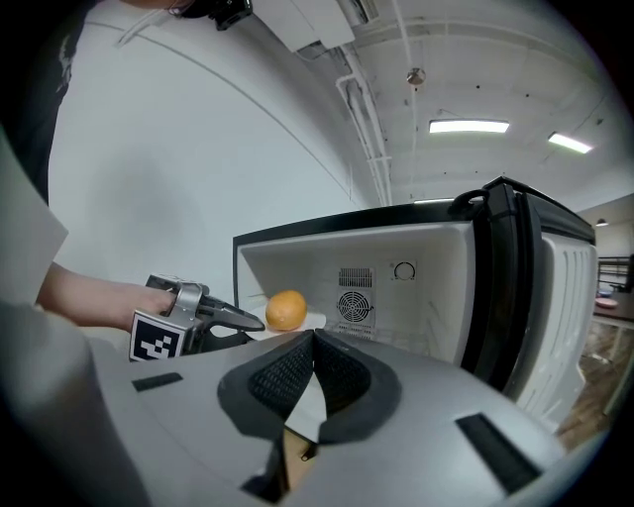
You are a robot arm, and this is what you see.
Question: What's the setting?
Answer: An indoor room with white walls

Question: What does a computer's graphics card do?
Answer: It processes and renders images for display on a screen.

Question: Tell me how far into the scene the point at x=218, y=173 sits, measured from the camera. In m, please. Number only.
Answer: 0.499

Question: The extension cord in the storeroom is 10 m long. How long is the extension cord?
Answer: 10 m

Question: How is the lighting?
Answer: The scene is evenly lit, with bright rectangular lights on the ceiling.

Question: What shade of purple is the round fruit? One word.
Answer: Orange

